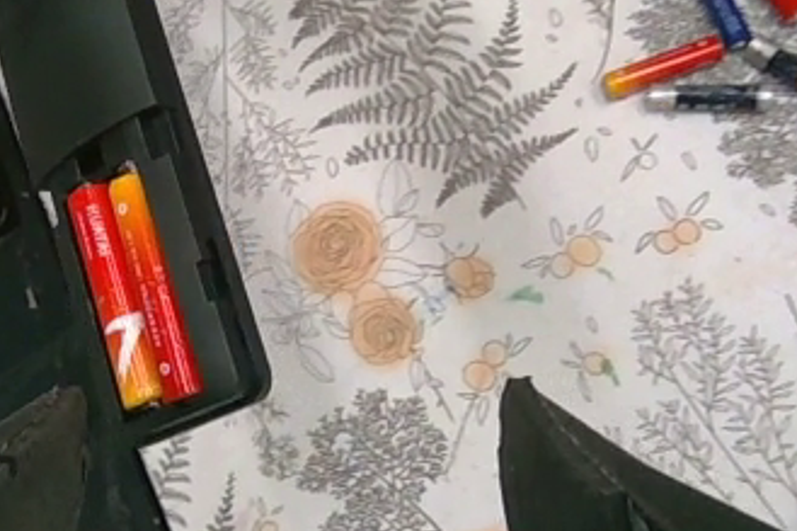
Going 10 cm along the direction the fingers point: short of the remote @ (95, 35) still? nope
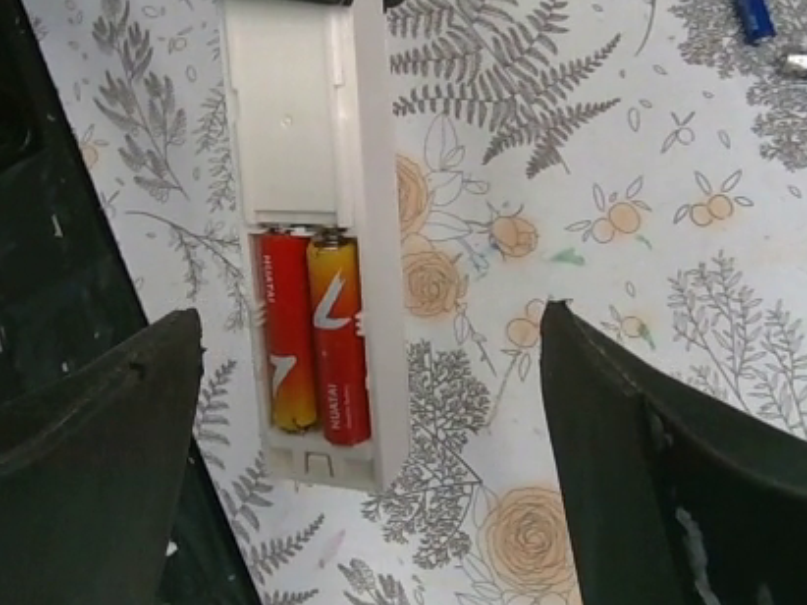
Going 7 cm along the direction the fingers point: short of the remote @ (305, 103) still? nope
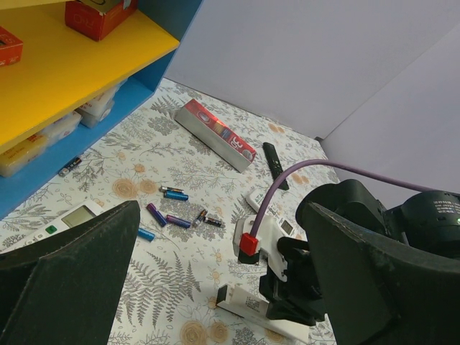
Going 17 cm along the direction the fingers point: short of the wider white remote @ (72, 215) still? nope
